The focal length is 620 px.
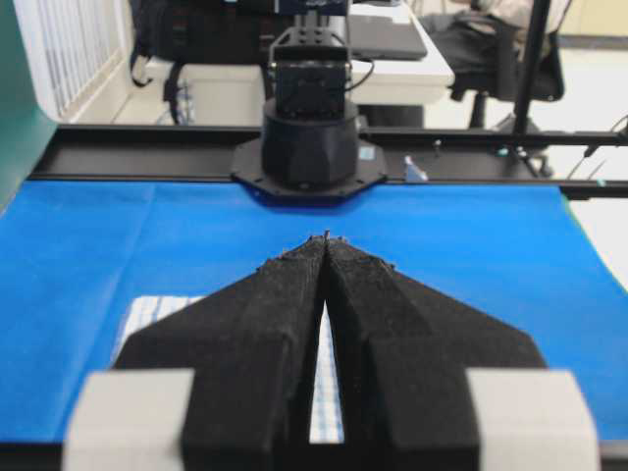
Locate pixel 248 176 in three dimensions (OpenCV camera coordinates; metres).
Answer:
(-0.071, -0.072, 0.815)

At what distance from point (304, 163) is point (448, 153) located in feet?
0.938

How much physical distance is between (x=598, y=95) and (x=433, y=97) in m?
2.591

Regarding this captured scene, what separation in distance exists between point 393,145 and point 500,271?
33.8 centimetres

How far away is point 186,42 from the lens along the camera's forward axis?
4.559 feet

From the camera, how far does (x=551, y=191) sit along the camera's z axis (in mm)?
841

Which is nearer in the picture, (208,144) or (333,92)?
(333,92)

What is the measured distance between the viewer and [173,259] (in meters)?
0.693

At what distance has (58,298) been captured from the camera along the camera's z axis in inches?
25.08

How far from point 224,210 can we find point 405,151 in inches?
12.42

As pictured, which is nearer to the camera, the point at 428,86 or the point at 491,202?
the point at 491,202

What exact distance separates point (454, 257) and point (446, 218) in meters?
0.088

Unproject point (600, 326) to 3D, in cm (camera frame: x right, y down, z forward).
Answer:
(28.9, 9.2, 60.5)

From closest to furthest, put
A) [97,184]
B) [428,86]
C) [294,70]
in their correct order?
[294,70] < [97,184] < [428,86]

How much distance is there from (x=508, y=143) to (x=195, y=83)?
2.675 ft

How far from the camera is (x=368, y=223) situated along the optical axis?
77.3 centimetres

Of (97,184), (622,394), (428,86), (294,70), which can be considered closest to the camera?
(622,394)

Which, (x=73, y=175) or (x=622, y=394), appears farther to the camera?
(x=73, y=175)

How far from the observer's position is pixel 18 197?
2.704 feet

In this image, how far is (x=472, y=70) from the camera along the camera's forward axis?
1.845 m

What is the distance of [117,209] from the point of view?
0.790m

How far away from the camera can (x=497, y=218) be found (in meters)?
0.782

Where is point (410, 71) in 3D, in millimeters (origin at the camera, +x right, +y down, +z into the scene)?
(247, -370, 1437)
